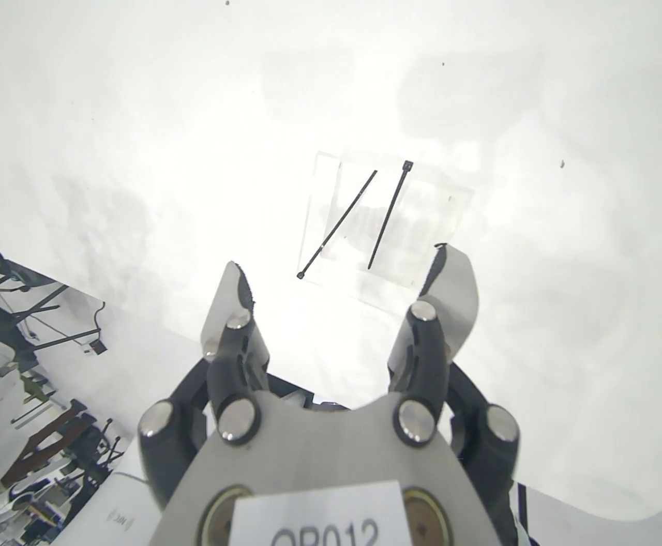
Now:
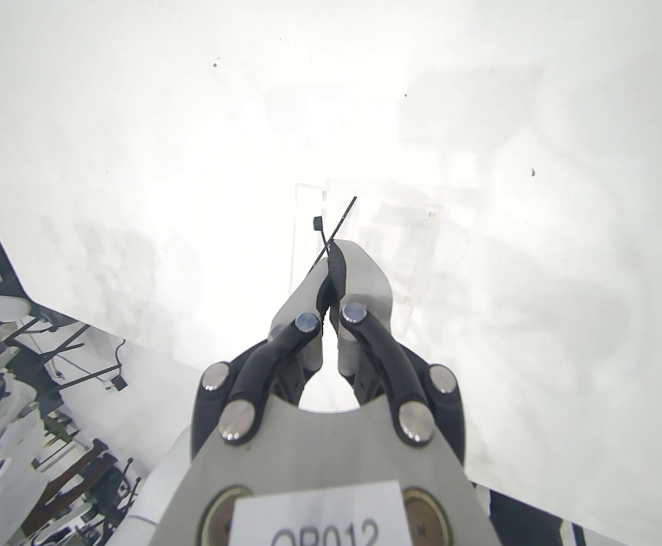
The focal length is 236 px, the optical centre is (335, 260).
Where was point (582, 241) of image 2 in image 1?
[596, 238]
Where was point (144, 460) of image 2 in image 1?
[123, 421]
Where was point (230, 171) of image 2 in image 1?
[238, 132]
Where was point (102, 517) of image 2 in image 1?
[82, 471]
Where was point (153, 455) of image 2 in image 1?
[133, 417]
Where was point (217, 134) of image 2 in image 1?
[225, 87]
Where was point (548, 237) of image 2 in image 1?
[564, 231]
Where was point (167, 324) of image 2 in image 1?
[157, 292]
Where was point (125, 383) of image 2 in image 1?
[104, 348]
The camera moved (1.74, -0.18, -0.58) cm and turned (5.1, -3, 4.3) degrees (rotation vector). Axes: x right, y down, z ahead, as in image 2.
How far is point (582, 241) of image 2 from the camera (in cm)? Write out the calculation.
In image 1: (596, 238)
Lens distortion: small
With the camera's turn undone = (596, 238) rotated by (-5.1, 3, -4.3) degrees = (621, 237)
Parallax in x = 621 − 582 = 39 px
Pixels from centre = 621 − 335 = 286 px
Depth = (focal length × move right − pixels from centre × move ahead) / parallax = (236 × 1.74 − 286 × (-0.58)) / 39 = (410.64 − (-165.88)) / 39 = 576.52 / 39 = 14.8 cm
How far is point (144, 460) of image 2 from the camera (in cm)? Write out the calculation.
In image 1: (123, 421)
Lens distortion: too large to triangulate
Depth by eye ≈ 272.1 cm
